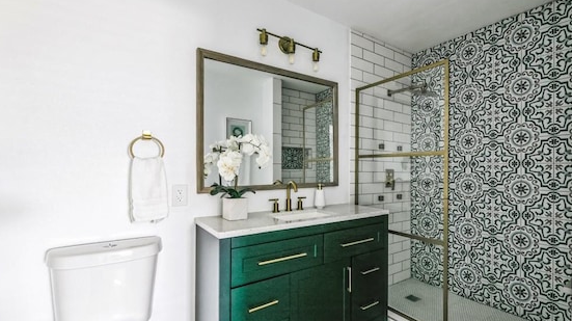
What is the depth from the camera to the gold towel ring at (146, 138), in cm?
165.1
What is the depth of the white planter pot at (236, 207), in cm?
179.6
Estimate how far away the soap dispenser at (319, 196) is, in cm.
235.8
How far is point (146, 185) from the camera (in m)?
1.618
